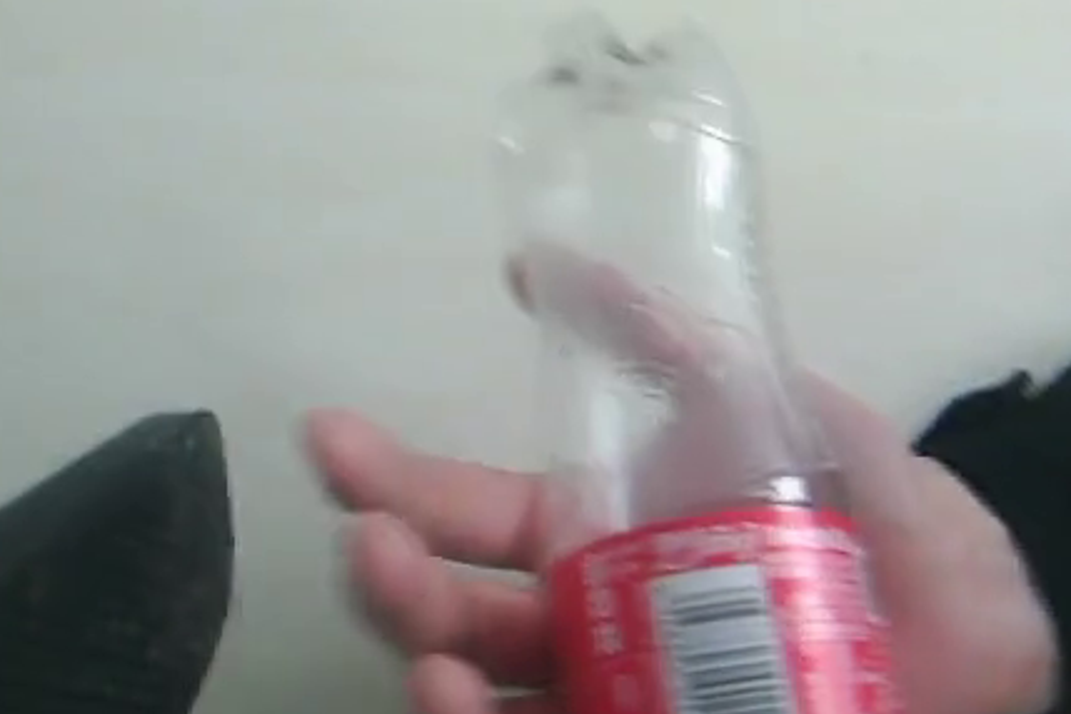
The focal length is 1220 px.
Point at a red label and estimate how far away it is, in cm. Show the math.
Position in the image: (722, 650)
Edges: (565, 688), (888, 635)
Size in pixels = sqrt((888 - 565)^2 + (688 - 635)^2) = 327 px
Real size ≈ 5.5 cm
Distance = focal length * real size / size in pixels = 1220 * 5.5 / 327 = 20.5 cm
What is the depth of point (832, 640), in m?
0.20
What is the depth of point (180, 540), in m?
0.11
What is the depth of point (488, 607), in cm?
22.7
